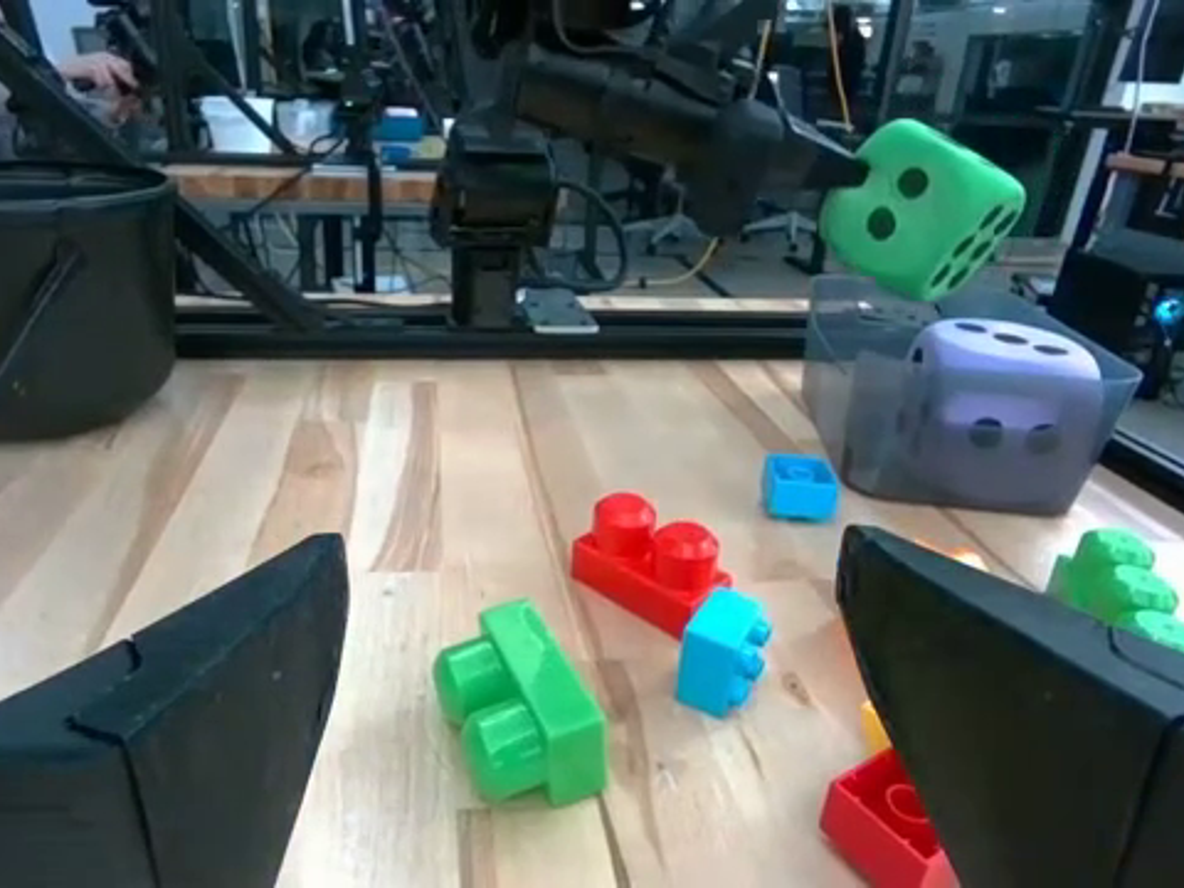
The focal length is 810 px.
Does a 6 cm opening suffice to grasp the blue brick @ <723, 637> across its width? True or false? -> true
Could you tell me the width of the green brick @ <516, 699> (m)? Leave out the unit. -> 0.041
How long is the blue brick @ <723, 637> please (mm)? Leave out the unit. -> 43
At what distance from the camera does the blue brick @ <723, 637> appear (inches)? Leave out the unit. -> 10.9
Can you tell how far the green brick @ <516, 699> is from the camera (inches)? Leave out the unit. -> 10.0
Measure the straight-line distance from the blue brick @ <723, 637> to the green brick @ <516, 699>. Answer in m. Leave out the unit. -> 0.076
